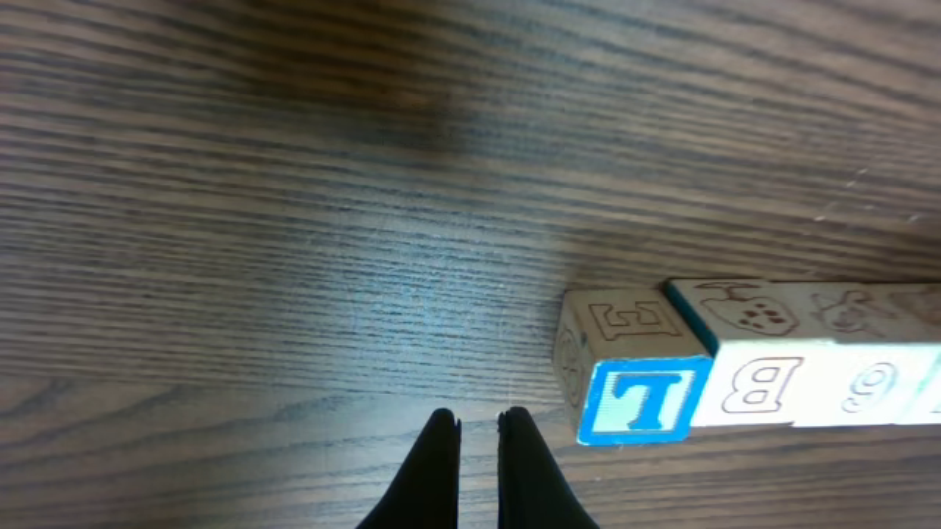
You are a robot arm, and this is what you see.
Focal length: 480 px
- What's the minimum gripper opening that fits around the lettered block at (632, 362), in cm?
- Roughly 4.1 centimetres
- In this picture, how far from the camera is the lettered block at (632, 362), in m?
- Roughly 0.112 metres
